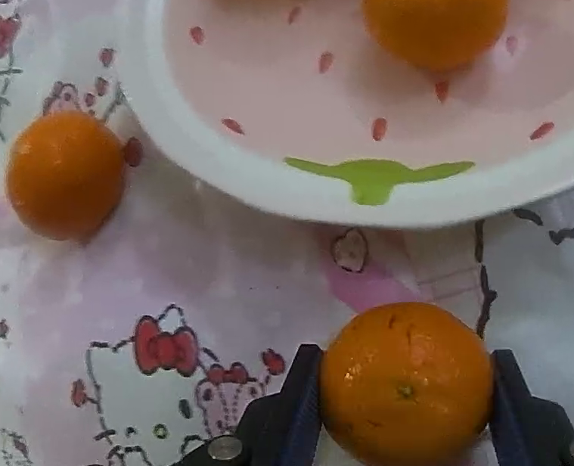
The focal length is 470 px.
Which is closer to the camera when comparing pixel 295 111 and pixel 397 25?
pixel 397 25

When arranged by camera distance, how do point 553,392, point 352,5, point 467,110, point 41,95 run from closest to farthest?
point 553,392, point 467,110, point 352,5, point 41,95

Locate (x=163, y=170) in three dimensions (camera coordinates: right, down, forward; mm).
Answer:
(-44, -21, 160)

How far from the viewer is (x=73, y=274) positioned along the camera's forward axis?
0.158 meters

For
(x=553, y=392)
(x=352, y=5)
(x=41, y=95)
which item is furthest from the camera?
(x=41, y=95)

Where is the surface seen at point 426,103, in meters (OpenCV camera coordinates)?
(0.043, -0.042, 0.140)

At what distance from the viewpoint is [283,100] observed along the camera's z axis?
15.2cm

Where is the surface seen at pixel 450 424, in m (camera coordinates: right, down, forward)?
(0.034, 0.041, 0.090)

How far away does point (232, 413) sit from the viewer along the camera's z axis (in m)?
0.139

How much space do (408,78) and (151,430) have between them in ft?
0.469

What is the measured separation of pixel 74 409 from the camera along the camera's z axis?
14.5 centimetres

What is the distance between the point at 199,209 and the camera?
6.02 inches

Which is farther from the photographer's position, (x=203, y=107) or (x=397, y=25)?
(x=203, y=107)

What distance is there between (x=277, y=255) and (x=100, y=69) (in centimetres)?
10.7

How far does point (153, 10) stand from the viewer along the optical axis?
156 mm

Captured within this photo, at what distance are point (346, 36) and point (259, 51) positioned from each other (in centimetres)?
3.2

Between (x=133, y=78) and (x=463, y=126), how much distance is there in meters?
0.108

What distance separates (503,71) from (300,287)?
9.6 cm

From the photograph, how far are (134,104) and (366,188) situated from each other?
77 mm

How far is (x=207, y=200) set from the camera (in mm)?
153

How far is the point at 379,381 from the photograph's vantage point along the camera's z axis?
0.095 metres

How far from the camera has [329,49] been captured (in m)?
0.154
